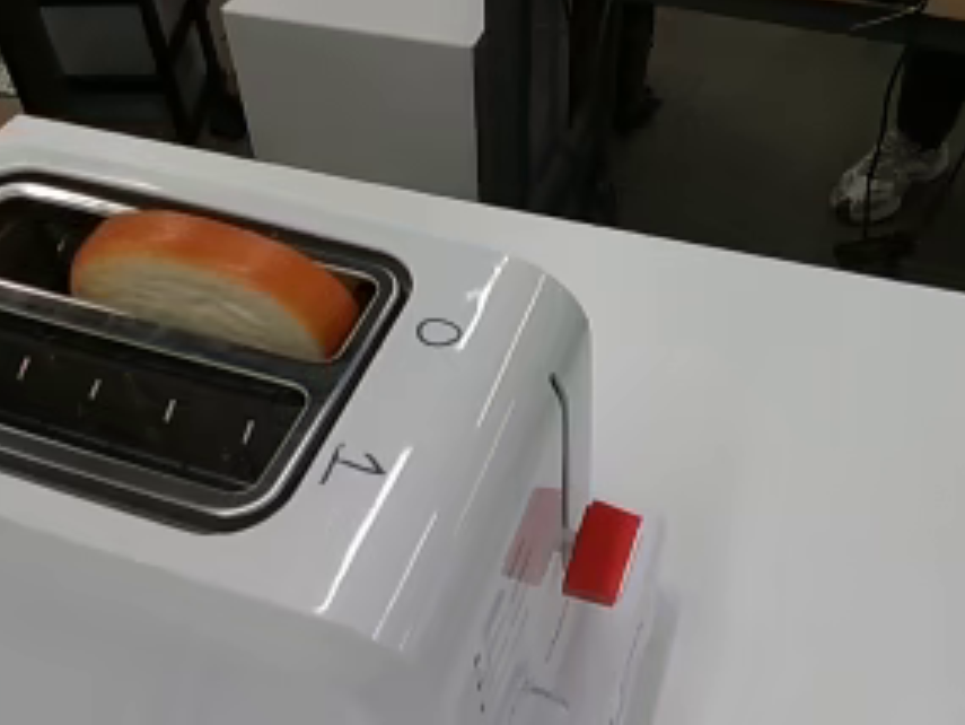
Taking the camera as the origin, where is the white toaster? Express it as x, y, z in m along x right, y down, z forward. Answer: (-0.069, 0.052, 0.252)
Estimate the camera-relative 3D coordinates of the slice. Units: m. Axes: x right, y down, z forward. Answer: (-0.094, -0.015, 0.307)
